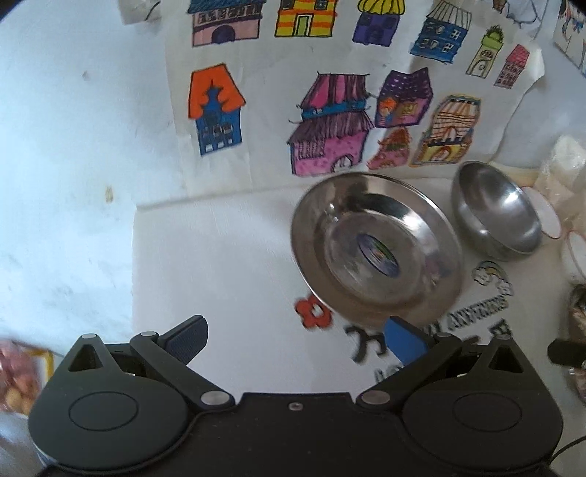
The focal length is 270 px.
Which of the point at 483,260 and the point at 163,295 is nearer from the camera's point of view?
the point at 163,295

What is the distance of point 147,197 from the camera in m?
0.233

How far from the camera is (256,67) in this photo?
0.521 feet

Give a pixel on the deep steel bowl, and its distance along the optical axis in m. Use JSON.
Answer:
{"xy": [496, 209], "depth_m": 0.244}

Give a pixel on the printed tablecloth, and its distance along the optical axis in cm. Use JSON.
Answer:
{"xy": [220, 264], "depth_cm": 22.0}

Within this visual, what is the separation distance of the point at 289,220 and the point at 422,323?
0.472 feet

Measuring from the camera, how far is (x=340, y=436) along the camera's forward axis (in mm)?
47

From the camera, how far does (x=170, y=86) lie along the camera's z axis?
0.152 metres

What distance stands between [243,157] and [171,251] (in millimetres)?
104

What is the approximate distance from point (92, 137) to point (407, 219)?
0.293m

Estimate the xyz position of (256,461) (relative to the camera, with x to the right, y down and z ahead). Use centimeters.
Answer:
(-0.7, 3.9, 4.0)

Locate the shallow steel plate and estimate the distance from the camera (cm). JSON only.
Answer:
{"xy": [377, 251], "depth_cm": 23.7}

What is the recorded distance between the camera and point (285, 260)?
22.7cm

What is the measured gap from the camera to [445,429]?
44 mm

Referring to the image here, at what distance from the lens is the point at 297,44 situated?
14.9cm

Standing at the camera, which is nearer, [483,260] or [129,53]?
[129,53]

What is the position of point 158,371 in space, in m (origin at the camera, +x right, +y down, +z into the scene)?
(-0.038, 0.033, 0.064)

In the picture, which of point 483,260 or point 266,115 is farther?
point 483,260

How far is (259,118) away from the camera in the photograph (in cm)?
19.8

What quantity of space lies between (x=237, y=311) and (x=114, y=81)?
7.72 inches
